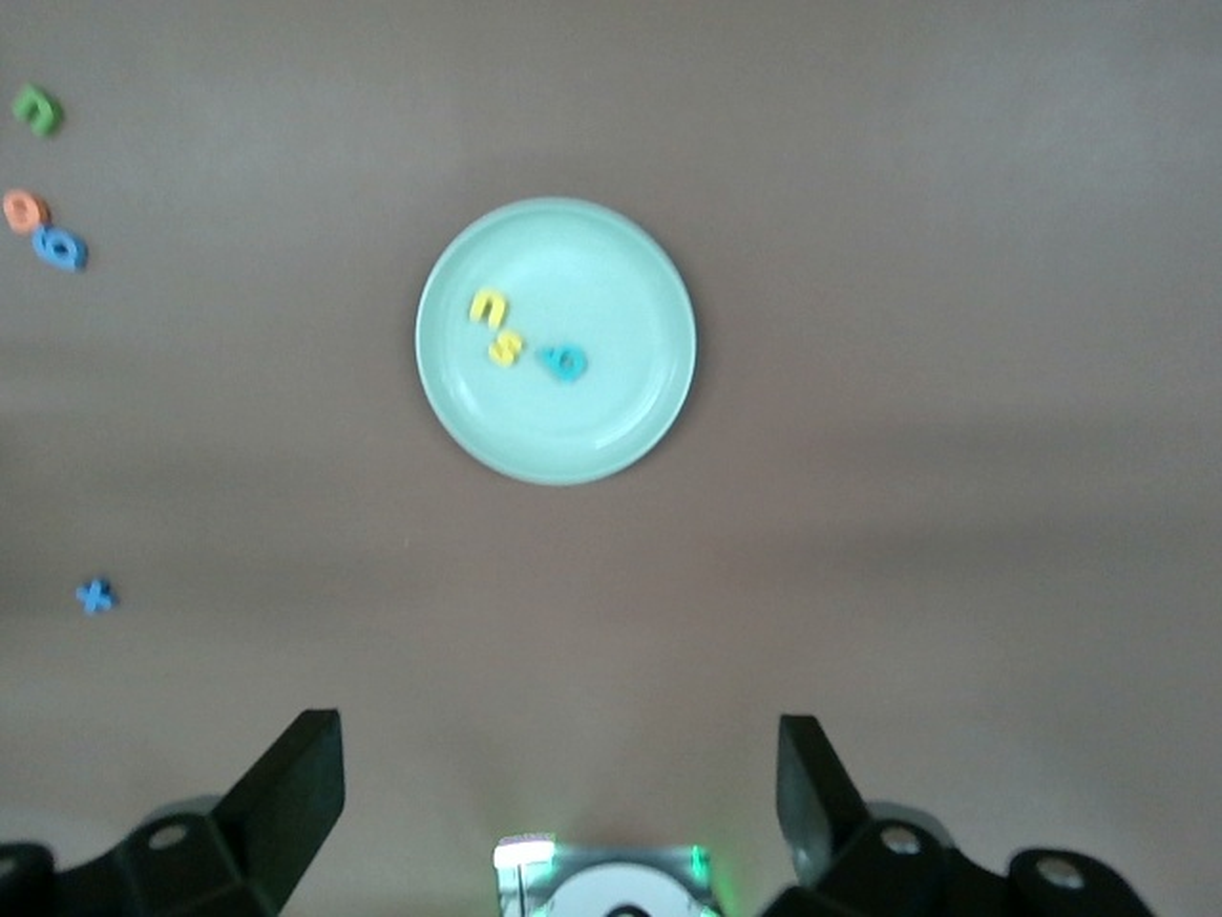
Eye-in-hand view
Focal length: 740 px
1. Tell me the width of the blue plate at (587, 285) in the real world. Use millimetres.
197 millimeters
